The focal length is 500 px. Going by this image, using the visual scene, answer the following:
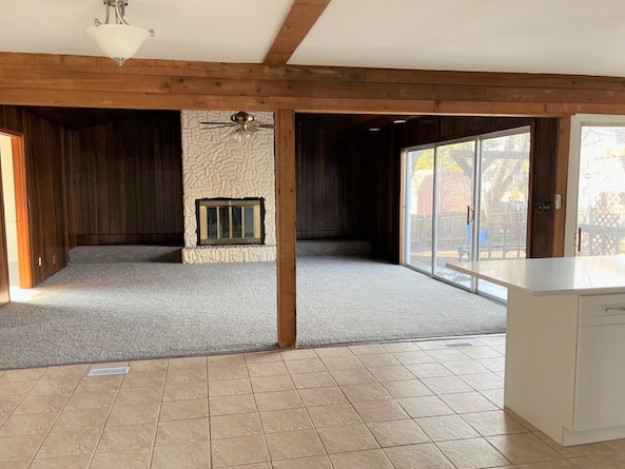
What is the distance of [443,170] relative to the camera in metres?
6.76

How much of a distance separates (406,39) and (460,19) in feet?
1.41

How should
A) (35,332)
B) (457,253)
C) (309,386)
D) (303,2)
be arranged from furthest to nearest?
(457,253) > (35,332) > (309,386) > (303,2)

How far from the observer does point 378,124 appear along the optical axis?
26.4ft

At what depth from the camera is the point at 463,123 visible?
605cm

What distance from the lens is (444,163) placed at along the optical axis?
6.73 m

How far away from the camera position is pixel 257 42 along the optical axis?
3.23 metres

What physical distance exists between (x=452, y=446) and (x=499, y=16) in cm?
231

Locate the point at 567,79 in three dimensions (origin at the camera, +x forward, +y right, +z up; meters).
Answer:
(4.22, 2.12, 1.29)

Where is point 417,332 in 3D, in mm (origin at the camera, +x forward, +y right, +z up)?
(4456, 931, -867)

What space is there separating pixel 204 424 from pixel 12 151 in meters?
5.02

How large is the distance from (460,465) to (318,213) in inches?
304

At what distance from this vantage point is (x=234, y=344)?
4.12 m

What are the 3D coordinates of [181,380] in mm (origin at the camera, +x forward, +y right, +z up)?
(3366, -880, -986)

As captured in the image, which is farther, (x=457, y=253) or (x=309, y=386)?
(x=457, y=253)

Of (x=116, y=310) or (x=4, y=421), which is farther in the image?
(x=116, y=310)

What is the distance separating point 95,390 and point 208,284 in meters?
3.45

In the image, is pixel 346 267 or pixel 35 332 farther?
pixel 346 267

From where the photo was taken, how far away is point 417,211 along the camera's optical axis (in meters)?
7.64

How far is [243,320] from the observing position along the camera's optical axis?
191 inches

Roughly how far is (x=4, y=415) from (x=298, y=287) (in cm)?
396

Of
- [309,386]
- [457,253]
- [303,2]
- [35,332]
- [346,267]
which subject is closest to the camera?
[303,2]

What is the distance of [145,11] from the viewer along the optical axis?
104 inches
